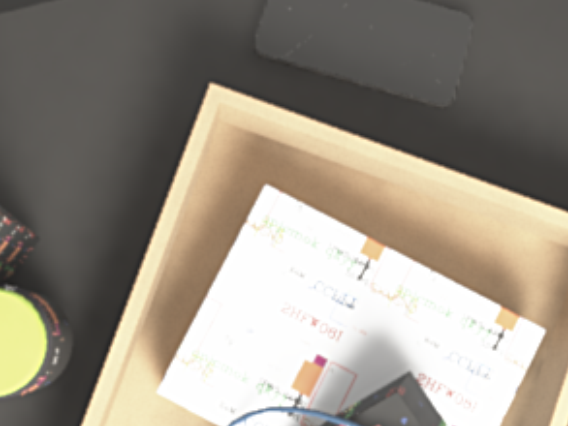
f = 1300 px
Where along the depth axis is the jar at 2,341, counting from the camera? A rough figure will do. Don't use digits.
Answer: Seventy-nine centimetres.
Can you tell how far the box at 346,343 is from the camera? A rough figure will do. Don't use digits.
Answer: Eighty-seven centimetres.
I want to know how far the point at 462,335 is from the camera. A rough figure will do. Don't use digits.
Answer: Eighty-eight centimetres.
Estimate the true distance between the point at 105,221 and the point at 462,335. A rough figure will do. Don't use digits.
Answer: Twenty-seven centimetres.
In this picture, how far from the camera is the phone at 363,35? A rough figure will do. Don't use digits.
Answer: Ninety-six centimetres.
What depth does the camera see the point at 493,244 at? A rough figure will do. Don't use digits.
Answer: Ninety-five centimetres.
